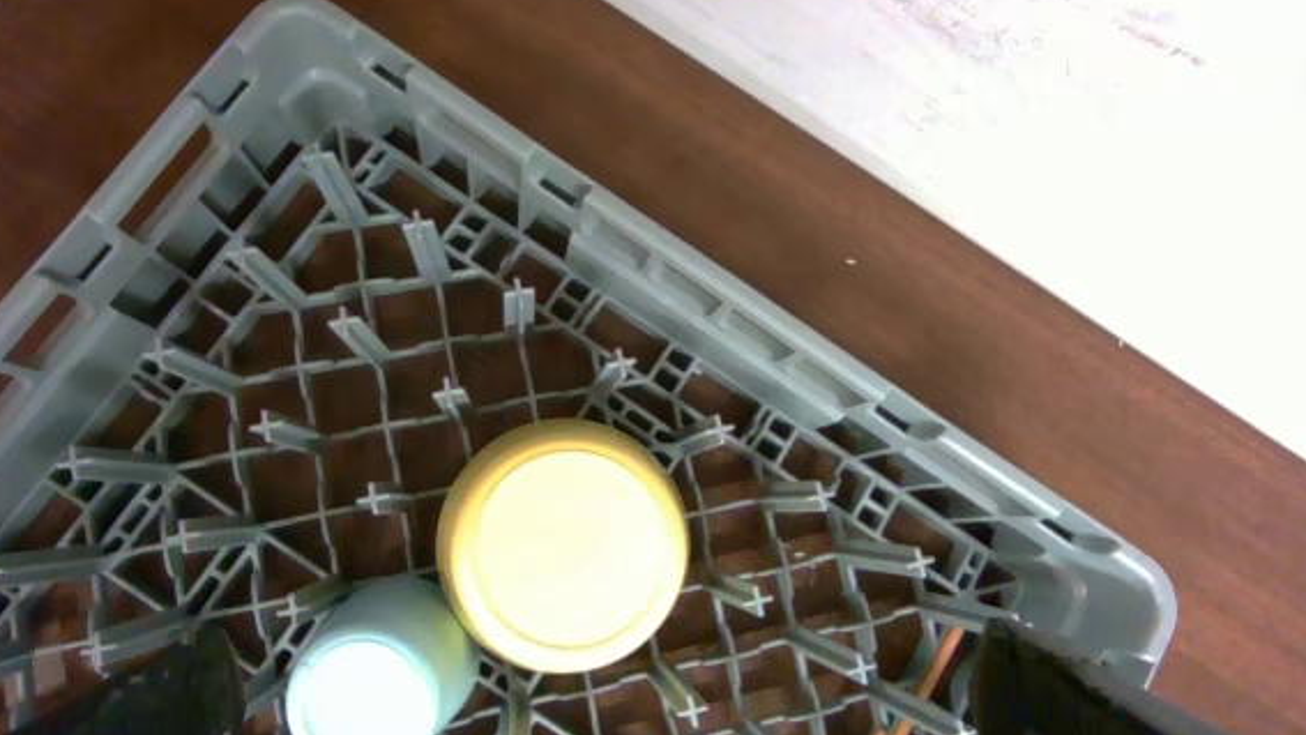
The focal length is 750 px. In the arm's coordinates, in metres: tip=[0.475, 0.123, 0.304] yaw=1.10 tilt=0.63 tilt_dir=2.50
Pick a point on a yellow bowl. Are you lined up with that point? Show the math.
Yellow bowl: pixel (560, 533)
Going straight down, the gripper lands at: (543, 568)
Gap right in the picture ≈ 0.006 m
Gap up in the picture ≈ 0.014 m
Picture right, in the arm's axes = (cos(yaw), sin(yaw)) = (cos(1.10), sin(1.10)) = (0.454, 0.891)
Picture up, in the arm's axes = (-sin(yaw), cos(yaw)) = (-0.891, 0.454)
Move = gap right * picture right + gap up * picture up = 0.006 * (0.454, 0.891) + 0.014 * (-0.891, 0.454) = (-0.010, 0.012) m
New position = tip + move = (0.475, 0.123) + (-0.010, 0.012) = (0.465, 0.135) m
Distance to move = sqrt((-0.010)^2 + 0.012^2) = 0.016 m
Lined up (within 0.02 m)? 0.016 < 0.02, so yes
